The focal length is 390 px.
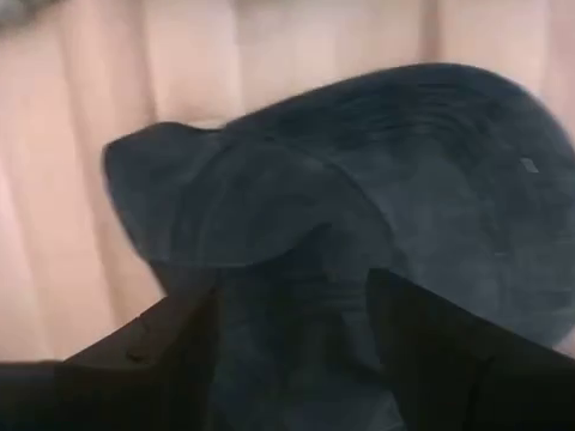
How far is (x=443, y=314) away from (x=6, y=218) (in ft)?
0.781

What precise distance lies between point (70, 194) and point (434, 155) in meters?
0.188

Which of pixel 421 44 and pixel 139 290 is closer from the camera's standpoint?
pixel 421 44

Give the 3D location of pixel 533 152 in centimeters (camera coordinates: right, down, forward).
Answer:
(10.0, -2.6, 16.4)

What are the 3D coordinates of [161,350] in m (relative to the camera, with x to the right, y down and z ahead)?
(-0.020, 0.021, 0.059)

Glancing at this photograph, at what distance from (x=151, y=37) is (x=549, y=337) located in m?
0.230

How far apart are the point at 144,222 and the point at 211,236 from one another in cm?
3.2

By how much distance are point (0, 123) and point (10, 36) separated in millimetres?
46

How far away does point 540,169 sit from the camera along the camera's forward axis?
165mm

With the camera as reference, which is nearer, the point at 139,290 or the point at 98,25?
the point at 98,25

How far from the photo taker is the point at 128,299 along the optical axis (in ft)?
0.730

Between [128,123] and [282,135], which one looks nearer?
[282,135]

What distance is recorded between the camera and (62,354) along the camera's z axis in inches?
9.20

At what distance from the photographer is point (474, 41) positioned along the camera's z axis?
0.180 m

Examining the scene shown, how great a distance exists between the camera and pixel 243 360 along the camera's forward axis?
0.187 metres

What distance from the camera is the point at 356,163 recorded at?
0.166 metres

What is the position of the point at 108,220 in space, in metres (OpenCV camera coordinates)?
(-0.101, 0.003, 0.212)

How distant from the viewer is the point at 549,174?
0.165 m

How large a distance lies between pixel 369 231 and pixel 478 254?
0.046 metres

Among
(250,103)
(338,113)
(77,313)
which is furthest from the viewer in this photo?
(77,313)

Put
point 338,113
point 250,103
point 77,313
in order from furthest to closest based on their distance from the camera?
point 77,313 → point 250,103 → point 338,113

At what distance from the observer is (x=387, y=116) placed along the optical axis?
0.535 ft

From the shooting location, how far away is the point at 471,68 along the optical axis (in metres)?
0.161
